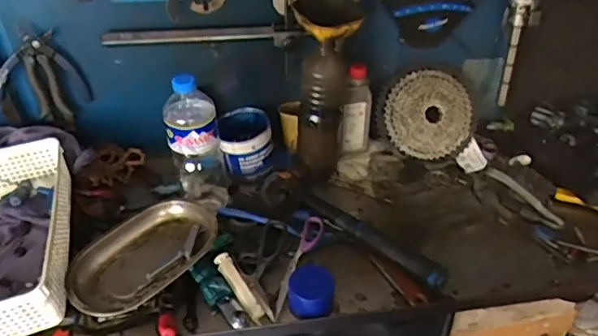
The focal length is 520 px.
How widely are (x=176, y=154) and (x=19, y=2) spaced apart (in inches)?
13.12

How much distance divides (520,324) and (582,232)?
0.202m

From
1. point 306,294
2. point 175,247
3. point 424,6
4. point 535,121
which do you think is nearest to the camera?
point 306,294

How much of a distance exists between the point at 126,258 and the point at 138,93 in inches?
12.35

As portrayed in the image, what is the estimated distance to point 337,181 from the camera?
962 millimetres

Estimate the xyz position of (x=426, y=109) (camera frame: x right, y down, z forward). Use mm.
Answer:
(236, -107, 960)

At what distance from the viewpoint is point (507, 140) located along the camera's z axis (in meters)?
1.010

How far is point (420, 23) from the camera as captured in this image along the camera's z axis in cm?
87.7

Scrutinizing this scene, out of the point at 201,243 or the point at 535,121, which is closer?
the point at 201,243

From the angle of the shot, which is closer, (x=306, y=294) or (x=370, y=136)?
(x=306, y=294)

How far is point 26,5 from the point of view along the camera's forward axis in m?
0.789

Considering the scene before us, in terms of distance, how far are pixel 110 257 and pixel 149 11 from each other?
0.384m

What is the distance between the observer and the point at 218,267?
0.754 metres

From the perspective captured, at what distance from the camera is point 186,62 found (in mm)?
891

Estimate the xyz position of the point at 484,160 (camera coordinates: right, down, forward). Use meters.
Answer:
(0.349, -0.015, 0.978)

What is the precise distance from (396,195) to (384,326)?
0.248m

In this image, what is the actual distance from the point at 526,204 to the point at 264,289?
0.465 metres

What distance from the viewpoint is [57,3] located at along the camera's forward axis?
2.584 feet

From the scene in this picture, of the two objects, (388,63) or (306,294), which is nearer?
(306,294)

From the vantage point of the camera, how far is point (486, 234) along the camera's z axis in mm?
848

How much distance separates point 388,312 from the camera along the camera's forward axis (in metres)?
0.728

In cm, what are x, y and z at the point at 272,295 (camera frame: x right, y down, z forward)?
(-3.8, 18.4, 74.6)

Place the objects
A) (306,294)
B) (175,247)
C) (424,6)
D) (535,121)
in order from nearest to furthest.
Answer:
(306,294), (175,247), (424,6), (535,121)
